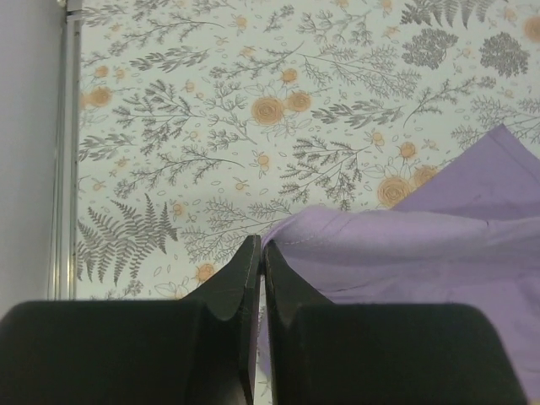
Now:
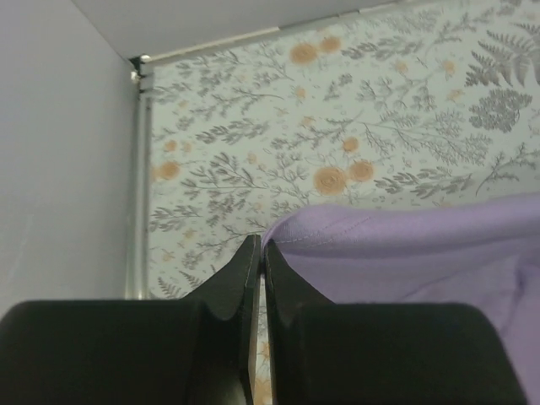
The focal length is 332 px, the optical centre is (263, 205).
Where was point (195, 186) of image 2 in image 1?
[129, 113]
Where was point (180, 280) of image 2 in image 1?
[112, 209]
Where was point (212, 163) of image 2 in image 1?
[147, 91]
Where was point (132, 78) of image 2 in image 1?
[59, 1]
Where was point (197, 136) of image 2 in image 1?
[131, 62]
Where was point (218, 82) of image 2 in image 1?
[154, 6]
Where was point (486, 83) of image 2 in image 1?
[419, 22]
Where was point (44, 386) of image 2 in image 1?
on the gripper
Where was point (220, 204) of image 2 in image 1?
[155, 133]
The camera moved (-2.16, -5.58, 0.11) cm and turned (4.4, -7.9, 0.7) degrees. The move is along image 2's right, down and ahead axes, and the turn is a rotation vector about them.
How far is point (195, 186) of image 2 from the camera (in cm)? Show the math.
Same point in image 1: (129, 113)
Lens distortion: small
Corrected for the turn = (129, 113) rotated by (-4.4, 7.9, -0.7) degrees = (181, 145)
Parallax in y = 145 − 186 = -41 px
Pixels from centre = 145 − 205 = -60 px
Depth = (focal length × move down − pixels from centre × move ahead) / parallax = (332 × (-5.58) − (-60) × 0.11) / (-41) = (-1852.56 − (-6.6)) / (-41) = -1845.96 / (-41) = 45.0 cm
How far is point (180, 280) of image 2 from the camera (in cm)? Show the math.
Same point in image 1: (112, 209)
Lens distortion: small
Corrected for the turn = (112, 209) rotated by (-4.4, 7.9, -0.7) degrees = (164, 235)
Parallax in y = 235 − 280 = -45 px
Pixels from centre = 235 − 205 = 30 px
Depth = (focal length × move down − pixels from centre × move ahead) / parallax = (332 × (-5.58) − 30 × 0.11) / (-45) = (-1852.56 − 3.3) / (-45) = -1855.86 / (-45) = 41.2 cm
